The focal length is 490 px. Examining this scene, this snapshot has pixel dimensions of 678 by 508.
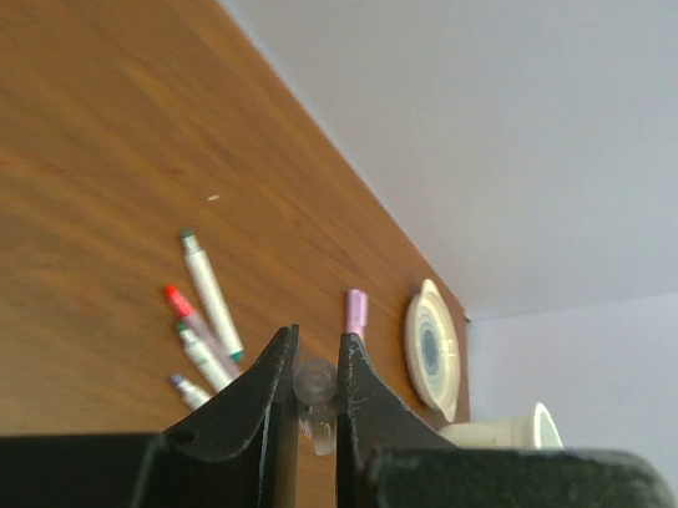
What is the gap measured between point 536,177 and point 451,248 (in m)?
0.21

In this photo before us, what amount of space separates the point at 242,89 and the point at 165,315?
0.26 m

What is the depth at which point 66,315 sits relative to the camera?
287 mm

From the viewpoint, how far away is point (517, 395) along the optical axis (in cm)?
95.6

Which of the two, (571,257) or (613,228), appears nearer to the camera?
(613,228)

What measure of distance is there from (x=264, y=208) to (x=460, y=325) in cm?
63.7

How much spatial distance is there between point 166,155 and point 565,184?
54.1 centimetres

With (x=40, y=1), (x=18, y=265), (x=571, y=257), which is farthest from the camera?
(x=571, y=257)

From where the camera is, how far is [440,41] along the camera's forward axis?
1.666 feet

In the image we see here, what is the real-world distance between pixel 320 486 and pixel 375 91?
434mm

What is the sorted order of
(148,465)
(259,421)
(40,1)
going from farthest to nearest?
(40,1) → (259,421) → (148,465)

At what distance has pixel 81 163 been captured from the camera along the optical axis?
31.6 centimetres

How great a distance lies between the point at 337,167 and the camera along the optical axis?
641 millimetres

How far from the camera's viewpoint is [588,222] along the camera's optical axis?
74.2cm

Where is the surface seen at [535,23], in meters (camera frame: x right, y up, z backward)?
(0.195, 0.229, -0.478)

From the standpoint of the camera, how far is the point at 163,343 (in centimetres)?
34.3

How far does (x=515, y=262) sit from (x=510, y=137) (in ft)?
1.04

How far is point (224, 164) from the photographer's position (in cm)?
44.2

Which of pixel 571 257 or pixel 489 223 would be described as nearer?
pixel 489 223

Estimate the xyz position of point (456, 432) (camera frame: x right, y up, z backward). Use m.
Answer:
(0.171, -0.259, -0.695)

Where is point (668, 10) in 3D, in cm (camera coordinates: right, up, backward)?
(31.2, 23.0, -45.2)

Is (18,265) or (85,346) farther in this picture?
(85,346)

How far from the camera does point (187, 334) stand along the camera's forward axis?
0.36m
